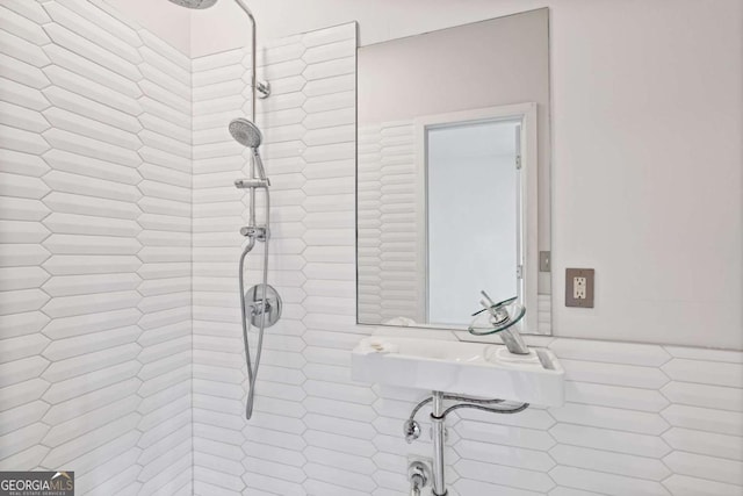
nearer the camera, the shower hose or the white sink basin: The white sink basin
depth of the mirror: 127.5 cm
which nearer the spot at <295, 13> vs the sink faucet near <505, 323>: The sink faucet near <505, 323>
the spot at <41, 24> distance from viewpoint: 107.6 cm
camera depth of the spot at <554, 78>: 114.7 cm
